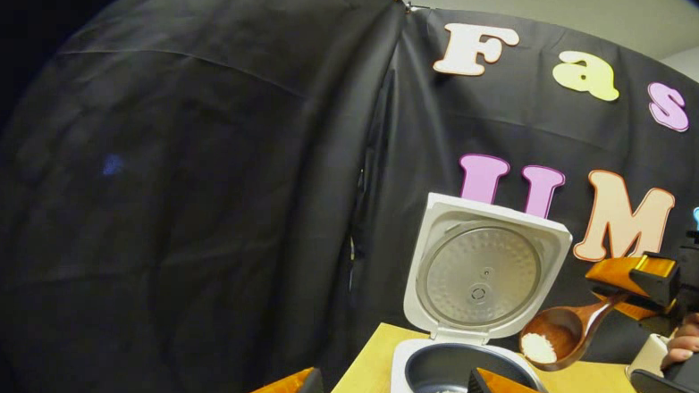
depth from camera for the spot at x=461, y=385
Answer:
The spot at x=461, y=385 has a depth from the camera of 34.8 cm.
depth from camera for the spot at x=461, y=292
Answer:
The spot at x=461, y=292 has a depth from the camera of 36.6 cm.
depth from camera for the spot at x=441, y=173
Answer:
The spot at x=441, y=173 has a depth from the camera of 80.5 cm.
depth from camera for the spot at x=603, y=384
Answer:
The spot at x=603, y=384 has a depth from the camera of 32.8 cm.
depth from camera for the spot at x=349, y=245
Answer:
The spot at x=349, y=245 has a depth from the camera of 80.3 cm.
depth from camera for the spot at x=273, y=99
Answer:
The spot at x=273, y=99 has a depth from the camera of 52.1 cm.
